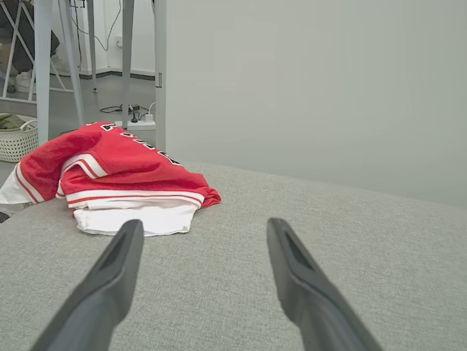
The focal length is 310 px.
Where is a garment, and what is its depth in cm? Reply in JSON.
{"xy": [118, 171], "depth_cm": 35.8}
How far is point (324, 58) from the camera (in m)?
0.615
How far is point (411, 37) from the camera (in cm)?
54.8
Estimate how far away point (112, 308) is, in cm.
7.8
